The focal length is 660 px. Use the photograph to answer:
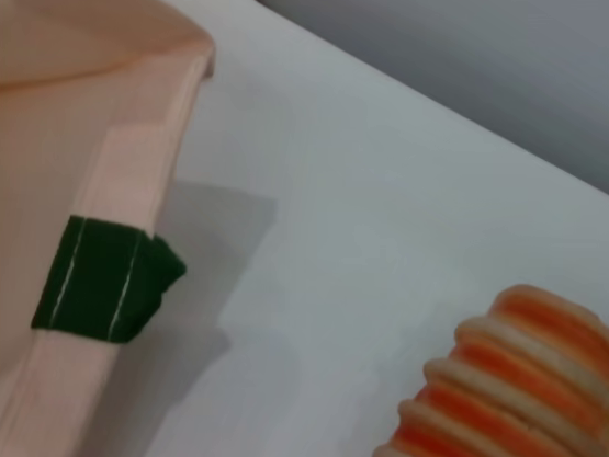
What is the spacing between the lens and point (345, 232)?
31.6cm

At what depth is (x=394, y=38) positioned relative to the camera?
0.386 meters

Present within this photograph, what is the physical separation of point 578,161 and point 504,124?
0.047 meters

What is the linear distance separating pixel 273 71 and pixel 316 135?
0.046m

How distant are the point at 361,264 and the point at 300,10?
0.182 m

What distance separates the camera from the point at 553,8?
0.321 m

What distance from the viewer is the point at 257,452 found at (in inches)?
10.21

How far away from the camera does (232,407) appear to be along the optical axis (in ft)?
0.880

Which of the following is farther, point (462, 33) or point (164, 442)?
point (462, 33)

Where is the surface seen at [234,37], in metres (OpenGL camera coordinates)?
(-0.038, 0.105, -0.371)

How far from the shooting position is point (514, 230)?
1.027 ft

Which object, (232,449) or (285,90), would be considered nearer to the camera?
(232,449)

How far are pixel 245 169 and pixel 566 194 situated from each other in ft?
0.521

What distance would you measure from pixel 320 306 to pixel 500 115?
0.571ft

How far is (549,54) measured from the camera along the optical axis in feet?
1.116

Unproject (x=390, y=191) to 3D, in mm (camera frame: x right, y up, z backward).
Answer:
(42, 18, -328)

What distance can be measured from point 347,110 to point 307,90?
24 millimetres

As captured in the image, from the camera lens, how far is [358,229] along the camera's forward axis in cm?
31.7

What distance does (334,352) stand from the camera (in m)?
0.280

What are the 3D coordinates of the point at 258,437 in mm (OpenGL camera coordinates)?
(-18, -83, -262)
